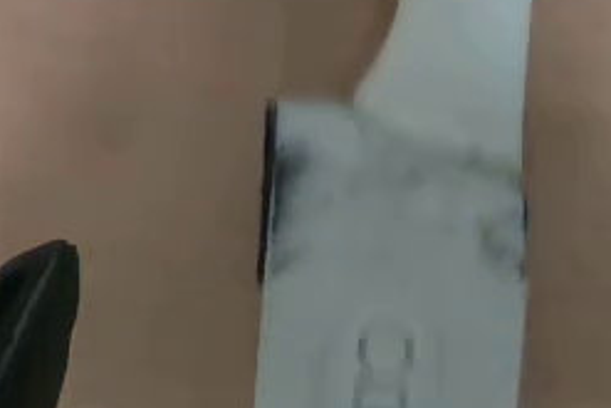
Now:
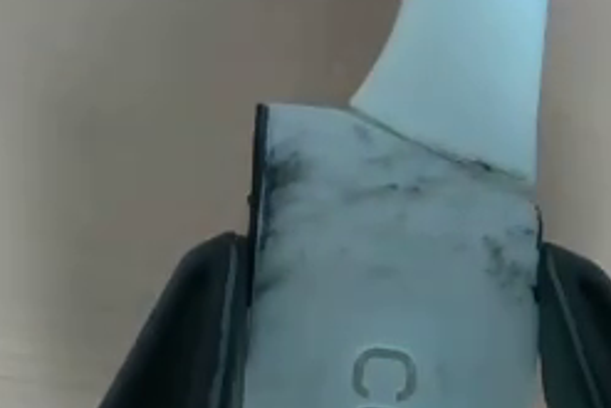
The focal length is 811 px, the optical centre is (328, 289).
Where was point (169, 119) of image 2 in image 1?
[163, 109]
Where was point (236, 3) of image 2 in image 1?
out of view
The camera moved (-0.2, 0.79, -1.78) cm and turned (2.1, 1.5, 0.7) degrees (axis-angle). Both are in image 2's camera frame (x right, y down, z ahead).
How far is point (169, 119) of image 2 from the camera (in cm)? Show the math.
Match in image 1: (163, 109)
Lens distortion: small
With the camera's turn undone = (163, 109) rotated by (-2.1, -1.5, -0.7) degrees = (140, 141)
Parallax in x = 140 - 169 = -29 px
Pixels from centre = 140 - 328 = -188 px
Depth = (focal length × move right - pixels from centre × move ahead) / parallax = (811 × (-0.2) - (-188) × (-1.78)) / (-29) = (-162.2 - 334.64) / (-29) = -496.84 / (-29) = 17.1 cm
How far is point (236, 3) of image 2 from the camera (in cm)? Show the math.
Match in image 1: out of view, so can't triangulate
Depth ≈ 17.8 cm
